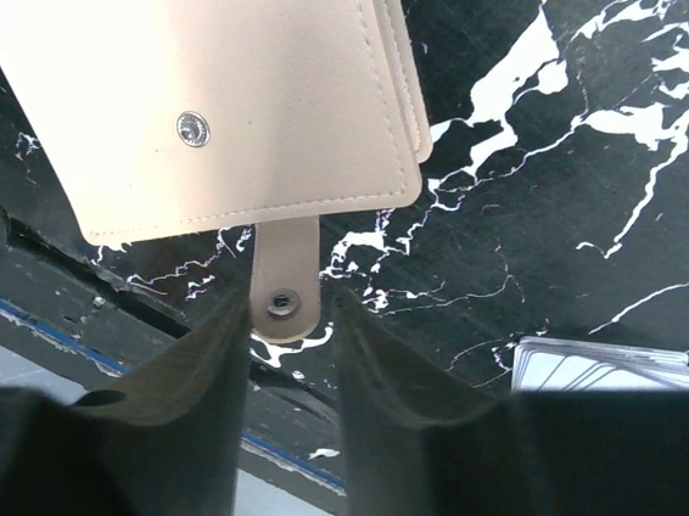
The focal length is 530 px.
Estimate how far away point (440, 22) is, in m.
0.124
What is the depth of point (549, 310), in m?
0.182
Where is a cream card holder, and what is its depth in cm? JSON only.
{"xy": [203, 56], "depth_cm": 11.5}
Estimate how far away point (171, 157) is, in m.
0.132
